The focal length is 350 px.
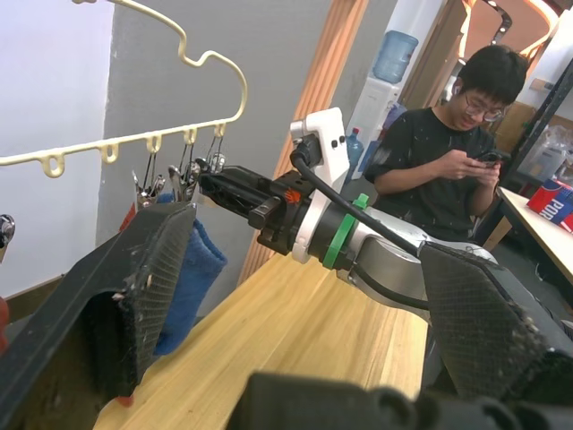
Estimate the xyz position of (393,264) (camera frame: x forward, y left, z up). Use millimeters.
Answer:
(249, -76, -36)

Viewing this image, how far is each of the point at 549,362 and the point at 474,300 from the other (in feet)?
0.062

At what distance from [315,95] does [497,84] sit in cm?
68.0

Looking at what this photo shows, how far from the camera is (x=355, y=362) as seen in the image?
1.472ft

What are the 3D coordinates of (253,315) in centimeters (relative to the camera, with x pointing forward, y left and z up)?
(49.8, 4.4, -14.2)

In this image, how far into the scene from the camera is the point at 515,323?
65 millimetres

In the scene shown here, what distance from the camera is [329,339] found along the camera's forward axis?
48.0 cm

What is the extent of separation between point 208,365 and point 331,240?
0.806ft

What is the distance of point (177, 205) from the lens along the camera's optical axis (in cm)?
8.7

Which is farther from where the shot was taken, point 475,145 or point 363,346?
point 475,145

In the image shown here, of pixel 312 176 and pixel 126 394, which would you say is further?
pixel 312 176

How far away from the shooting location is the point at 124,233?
7.3cm

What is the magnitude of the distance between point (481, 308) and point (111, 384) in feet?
0.249

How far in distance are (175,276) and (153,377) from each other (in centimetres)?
35.5

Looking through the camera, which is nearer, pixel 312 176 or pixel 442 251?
pixel 442 251

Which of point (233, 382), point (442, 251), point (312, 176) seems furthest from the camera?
point (233, 382)

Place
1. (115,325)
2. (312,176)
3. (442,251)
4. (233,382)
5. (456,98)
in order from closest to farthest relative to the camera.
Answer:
1. (115,325)
2. (442,251)
3. (312,176)
4. (233,382)
5. (456,98)

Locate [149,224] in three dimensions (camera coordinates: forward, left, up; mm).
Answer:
(75, 28, -2)

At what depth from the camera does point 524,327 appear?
6.3 centimetres

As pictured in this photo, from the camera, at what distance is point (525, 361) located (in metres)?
0.061

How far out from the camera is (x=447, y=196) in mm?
1051

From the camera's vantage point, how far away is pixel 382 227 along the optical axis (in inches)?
9.02

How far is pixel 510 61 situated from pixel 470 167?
0.945 ft
